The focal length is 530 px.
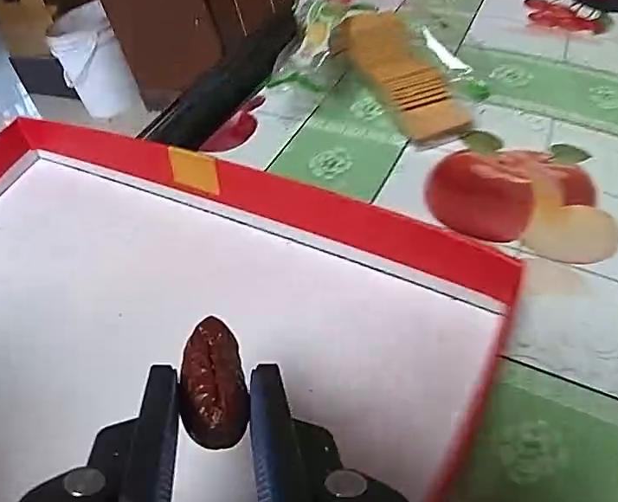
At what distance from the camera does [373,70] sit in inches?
10.65

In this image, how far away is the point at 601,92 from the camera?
25.7 cm

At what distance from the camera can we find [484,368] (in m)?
0.165

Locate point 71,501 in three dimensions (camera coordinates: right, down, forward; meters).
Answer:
(-0.034, 0.038, 0.068)

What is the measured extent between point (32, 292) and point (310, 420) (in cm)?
13.2

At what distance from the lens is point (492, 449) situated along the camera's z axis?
15.2 centimetres

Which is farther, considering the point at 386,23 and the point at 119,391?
the point at 386,23

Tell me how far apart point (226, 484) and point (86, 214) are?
0.479 ft

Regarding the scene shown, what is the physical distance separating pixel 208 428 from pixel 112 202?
15.7 centimetres

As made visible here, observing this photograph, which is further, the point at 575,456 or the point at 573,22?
the point at 573,22

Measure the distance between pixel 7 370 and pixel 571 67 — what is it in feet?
1.080

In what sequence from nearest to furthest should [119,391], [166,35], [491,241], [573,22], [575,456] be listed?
1. [575,456]
2. [119,391]
3. [491,241]
4. [573,22]
5. [166,35]

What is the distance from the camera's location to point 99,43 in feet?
5.250

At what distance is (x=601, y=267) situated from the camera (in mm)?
186

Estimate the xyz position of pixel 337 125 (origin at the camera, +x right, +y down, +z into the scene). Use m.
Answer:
(0.016, -0.064, 0.271)

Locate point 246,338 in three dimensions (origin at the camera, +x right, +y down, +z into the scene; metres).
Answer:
(-0.021, 0.030, 0.182)

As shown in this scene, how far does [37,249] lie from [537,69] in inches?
11.25

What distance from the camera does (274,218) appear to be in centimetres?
20.8

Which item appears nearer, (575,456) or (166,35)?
(575,456)

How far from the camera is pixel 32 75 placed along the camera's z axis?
2.000 metres

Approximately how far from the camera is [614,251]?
190 mm

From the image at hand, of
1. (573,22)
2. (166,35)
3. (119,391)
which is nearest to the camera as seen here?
(119,391)

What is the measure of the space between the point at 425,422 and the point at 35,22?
7.020ft
